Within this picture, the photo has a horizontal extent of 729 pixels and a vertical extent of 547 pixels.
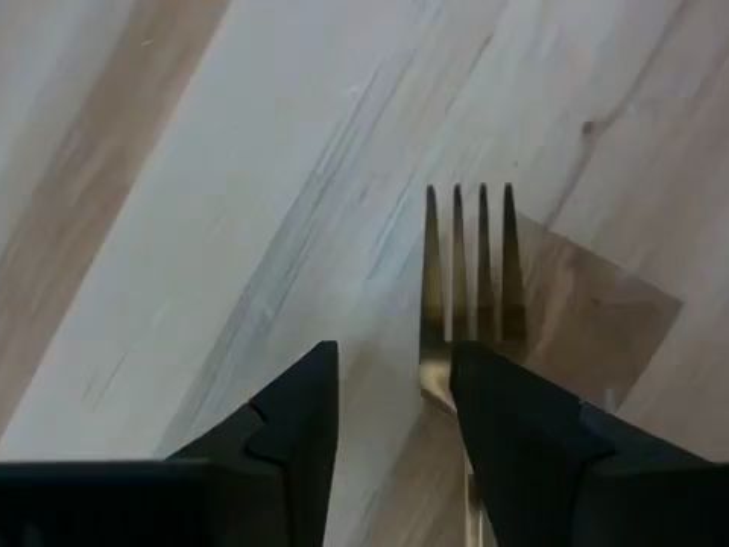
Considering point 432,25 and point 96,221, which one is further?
point 96,221

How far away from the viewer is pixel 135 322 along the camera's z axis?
0.132 meters

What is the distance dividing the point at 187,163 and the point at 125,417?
0.233ft

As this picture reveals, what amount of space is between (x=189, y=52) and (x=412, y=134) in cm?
6.5

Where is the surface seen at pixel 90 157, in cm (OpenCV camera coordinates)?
(-7.7, -3.3, 13.6)

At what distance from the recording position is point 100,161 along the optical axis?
0.444 ft

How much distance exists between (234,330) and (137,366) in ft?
0.102

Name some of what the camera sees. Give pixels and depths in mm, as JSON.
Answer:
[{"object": "gold fork", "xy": [436, 338], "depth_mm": 113}]

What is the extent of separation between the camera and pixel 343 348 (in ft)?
0.389

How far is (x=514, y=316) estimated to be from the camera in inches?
4.30

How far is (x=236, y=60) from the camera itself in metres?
0.127

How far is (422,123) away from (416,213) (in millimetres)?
21

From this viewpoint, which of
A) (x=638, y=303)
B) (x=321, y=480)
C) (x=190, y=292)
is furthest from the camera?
(x=190, y=292)

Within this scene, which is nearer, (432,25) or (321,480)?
(321,480)

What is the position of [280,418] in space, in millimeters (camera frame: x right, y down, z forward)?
(-12, 21, 69)

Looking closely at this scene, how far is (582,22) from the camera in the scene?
0.108m

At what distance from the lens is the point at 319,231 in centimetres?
12.0

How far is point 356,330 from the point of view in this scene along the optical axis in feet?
0.387
